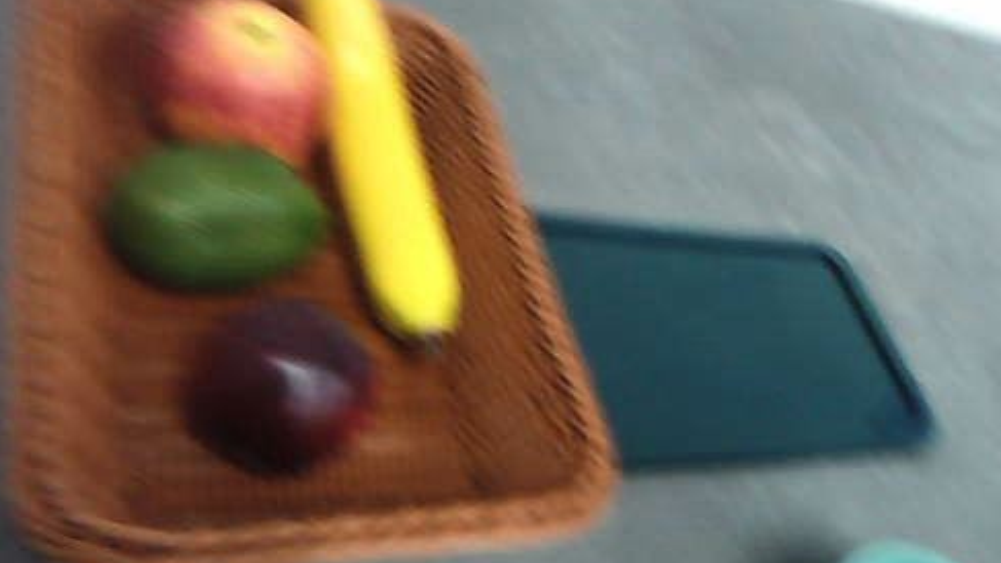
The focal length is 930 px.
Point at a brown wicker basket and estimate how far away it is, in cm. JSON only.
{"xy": [518, 436], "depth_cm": 37.3}
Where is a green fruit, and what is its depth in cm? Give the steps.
Pixel: (214, 214)
Opposite edges: (215, 144), (215, 288)
Span in the image = 288 − 144 = 144 px
Actual span ≈ 5.3 cm
Depth = focal length × actual span ÷ span in the image = 930 × 5.3 ÷ 144 = 34.2 cm
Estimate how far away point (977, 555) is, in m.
0.517
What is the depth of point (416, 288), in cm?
37.7
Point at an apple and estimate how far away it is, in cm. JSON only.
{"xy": [233, 72], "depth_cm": 36.8}
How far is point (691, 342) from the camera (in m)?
0.509
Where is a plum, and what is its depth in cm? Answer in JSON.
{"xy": [284, 389], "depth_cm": 30.6}
